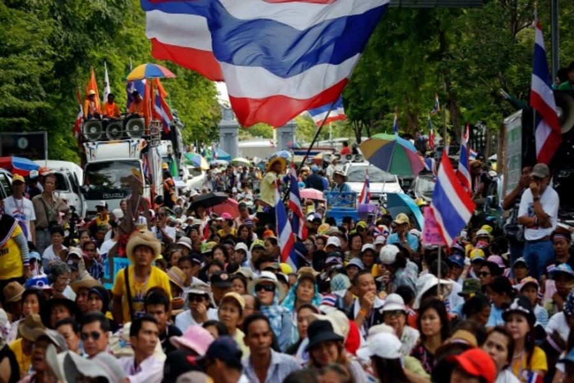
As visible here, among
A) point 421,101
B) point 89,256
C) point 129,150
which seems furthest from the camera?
point 421,101

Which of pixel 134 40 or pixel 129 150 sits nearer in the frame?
pixel 129 150

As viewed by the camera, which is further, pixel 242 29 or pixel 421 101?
pixel 421 101

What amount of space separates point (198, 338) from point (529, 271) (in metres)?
7.30

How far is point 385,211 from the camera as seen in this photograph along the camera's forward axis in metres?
24.3

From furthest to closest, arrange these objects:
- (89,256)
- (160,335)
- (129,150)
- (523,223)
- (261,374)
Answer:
(129,150) > (89,256) > (523,223) > (160,335) > (261,374)

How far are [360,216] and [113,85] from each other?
830 inches

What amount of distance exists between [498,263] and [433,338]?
6.21 meters

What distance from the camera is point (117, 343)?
9828mm

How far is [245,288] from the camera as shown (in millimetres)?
11812

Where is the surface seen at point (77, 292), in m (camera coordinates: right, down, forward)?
(-1.92, 0.92, 12.17)

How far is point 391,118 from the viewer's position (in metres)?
57.6

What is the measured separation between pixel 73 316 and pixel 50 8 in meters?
23.5

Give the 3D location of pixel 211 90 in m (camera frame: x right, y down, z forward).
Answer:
(-4.01, -5.37, 70.69)

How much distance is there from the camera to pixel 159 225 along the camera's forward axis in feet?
65.2

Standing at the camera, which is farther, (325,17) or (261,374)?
(325,17)

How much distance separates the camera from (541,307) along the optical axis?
1192cm

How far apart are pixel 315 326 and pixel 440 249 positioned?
9.74 ft

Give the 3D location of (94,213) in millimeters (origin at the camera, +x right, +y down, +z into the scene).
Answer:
(-4202, 481, 29094)

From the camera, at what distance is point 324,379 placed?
729cm

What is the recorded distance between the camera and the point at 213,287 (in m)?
12.0

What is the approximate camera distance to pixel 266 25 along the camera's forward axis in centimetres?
1558

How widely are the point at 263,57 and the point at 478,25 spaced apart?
12.9 meters
